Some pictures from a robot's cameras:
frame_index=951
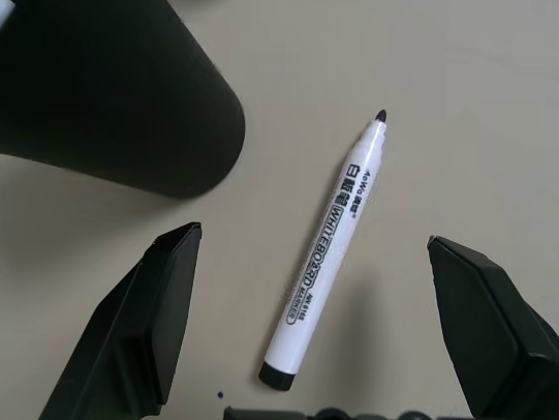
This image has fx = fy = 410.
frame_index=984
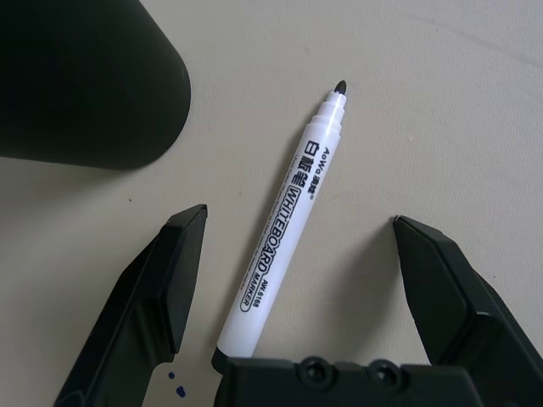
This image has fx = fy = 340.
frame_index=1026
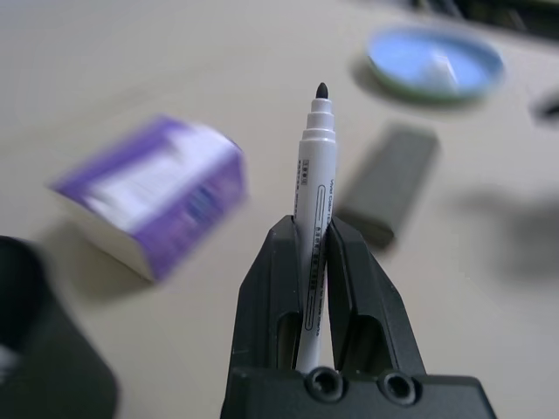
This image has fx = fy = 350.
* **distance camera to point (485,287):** 26.9 cm
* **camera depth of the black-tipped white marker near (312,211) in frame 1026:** 11.6 cm
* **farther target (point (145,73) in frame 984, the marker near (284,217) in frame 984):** the marker near (284,217) in frame 984
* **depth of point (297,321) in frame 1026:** 8.2 cm
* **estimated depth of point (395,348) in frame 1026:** 7.4 cm
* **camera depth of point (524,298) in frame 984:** 11.9 cm
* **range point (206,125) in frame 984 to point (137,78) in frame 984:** 4.4 cm
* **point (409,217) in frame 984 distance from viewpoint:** 12.6 cm
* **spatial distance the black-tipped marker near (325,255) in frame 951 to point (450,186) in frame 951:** 5.5 cm
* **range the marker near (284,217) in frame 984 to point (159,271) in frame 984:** 5.0 cm
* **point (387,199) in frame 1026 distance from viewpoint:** 28.6 cm
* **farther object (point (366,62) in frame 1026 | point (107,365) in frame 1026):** point (366,62) in frame 1026
